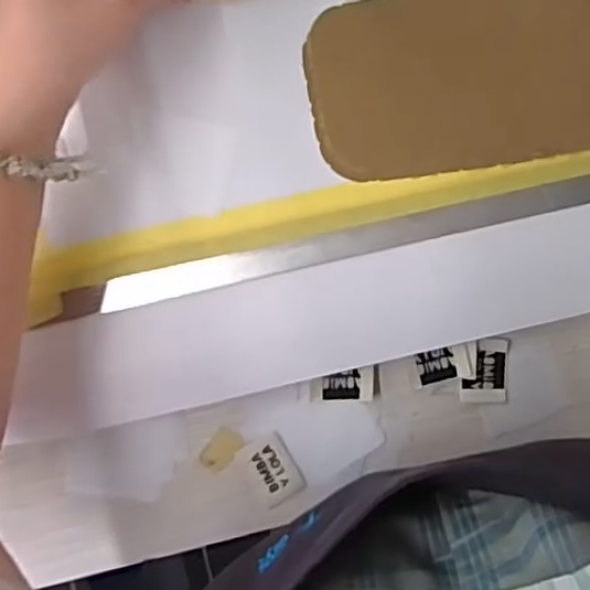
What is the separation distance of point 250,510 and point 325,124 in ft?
0.739

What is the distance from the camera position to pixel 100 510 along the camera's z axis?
1.457ft

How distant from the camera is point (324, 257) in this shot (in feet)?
1.292

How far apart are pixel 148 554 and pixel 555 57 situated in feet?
1.190

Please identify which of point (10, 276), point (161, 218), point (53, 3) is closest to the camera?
point (53, 3)

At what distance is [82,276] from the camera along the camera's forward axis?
0.407 m

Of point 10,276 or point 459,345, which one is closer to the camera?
point 10,276

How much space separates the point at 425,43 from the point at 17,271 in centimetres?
23.0

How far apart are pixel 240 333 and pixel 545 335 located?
177 millimetres

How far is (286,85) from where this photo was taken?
37.3 cm

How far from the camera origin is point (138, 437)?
0.440 m

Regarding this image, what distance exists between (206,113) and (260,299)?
11.0cm

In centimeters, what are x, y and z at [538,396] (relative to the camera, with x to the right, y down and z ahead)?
(14.6, 5.9, 40.4)

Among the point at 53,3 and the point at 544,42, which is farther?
the point at 544,42

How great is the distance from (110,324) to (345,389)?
0.135 meters

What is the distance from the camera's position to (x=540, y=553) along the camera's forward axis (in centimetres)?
29.5

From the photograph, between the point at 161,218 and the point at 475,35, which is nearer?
the point at 475,35

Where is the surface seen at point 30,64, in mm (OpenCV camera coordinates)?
(-111, -102, 318)

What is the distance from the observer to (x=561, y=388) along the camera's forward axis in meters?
0.402

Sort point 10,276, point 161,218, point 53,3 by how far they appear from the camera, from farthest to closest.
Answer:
point 161,218 > point 10,276 > point 53,3

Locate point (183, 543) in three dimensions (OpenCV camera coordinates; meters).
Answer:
(-0.056, 0.136, 0.443)

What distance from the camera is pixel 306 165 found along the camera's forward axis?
1.249ft

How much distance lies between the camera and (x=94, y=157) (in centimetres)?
39.3
